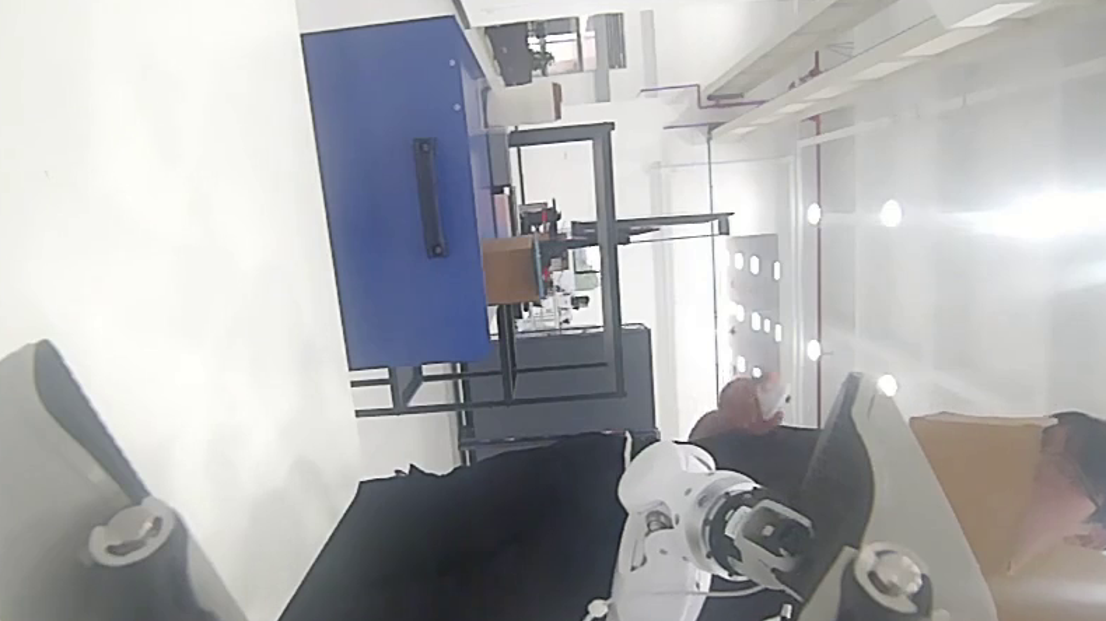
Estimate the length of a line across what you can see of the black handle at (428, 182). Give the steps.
Actual size ≈ 13.7 cm
Edges: (424, 138), (435, 258)
Apparent size = √((435 - 424)² + (258 - 138)²) = 121 px
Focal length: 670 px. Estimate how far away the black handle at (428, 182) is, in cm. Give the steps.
Depth = focal length × actual size / apparent size = 670 × 13.7 / 121 = 75.9 cm
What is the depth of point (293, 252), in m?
0.62
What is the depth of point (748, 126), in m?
6.97
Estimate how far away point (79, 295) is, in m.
0.33
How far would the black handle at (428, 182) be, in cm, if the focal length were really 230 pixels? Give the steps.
Depth = focal length × actual size / apparent size = 230 × 13.7 / 121 = 26.0 cm
